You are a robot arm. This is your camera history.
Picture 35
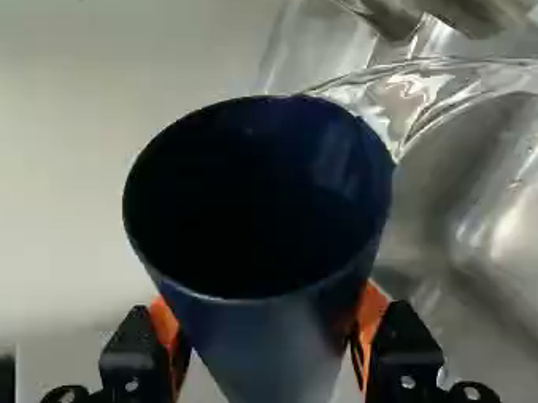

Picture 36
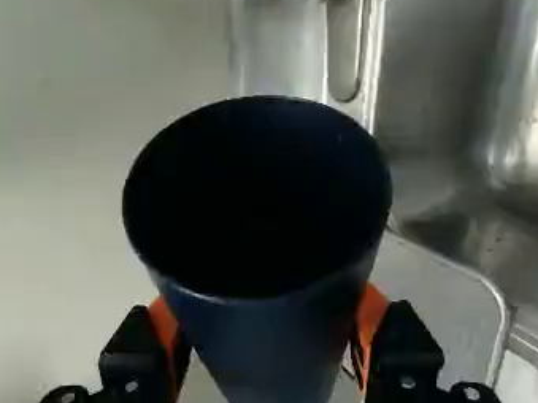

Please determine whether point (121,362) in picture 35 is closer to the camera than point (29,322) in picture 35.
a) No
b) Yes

b

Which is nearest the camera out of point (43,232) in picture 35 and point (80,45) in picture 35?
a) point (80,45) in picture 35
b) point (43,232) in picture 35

a

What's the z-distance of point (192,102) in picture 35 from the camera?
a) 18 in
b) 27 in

a

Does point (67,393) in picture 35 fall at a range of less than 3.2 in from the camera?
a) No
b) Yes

a

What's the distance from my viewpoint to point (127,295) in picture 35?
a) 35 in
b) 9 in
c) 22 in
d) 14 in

c

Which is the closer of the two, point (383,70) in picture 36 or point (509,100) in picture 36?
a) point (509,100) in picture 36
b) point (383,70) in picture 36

b

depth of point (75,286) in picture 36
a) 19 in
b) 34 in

a

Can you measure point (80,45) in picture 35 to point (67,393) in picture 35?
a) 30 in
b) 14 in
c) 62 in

b

